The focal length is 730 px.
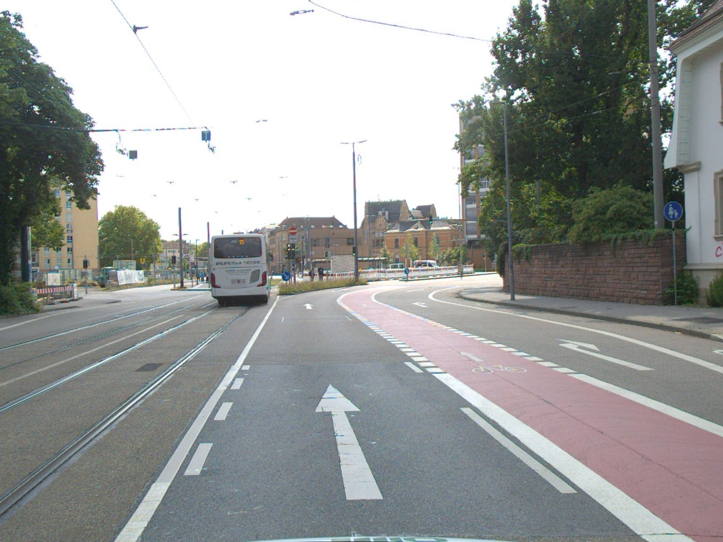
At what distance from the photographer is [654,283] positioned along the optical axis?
2473cm

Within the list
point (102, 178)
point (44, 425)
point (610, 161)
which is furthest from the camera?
point (102, 178)

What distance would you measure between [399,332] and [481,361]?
616 cm

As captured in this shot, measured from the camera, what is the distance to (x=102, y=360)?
44.4ft

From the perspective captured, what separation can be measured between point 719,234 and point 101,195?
1120 inches

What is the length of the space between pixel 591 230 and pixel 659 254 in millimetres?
5274

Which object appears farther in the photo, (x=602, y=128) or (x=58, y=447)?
(x=602, y=128)

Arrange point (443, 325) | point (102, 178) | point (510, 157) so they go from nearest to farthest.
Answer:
point (443, 325) → point (102, 178) → point (510, 157)

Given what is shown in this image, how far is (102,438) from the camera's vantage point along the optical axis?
674 cm

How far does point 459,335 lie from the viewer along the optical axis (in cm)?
1632

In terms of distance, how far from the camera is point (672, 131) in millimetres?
23944

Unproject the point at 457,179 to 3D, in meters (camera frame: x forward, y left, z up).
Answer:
(60.69, -7.93, 7.28)

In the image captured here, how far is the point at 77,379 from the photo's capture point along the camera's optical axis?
11139 millimetres

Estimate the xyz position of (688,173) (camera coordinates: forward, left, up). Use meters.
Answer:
(23.87, -10.64, 3.02)

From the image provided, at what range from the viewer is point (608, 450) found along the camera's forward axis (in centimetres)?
611

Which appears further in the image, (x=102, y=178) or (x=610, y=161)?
(x=102, y=178)

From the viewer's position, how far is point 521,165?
3670 cm

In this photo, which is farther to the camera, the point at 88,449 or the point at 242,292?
the point at 242,292

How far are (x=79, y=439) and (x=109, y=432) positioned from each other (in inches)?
13.6

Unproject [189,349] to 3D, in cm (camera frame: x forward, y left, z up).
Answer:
(1481, 351, -153)

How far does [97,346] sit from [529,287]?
26089 millimetres

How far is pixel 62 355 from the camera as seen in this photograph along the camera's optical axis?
14557 millimetres

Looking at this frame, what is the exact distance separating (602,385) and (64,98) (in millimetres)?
31764
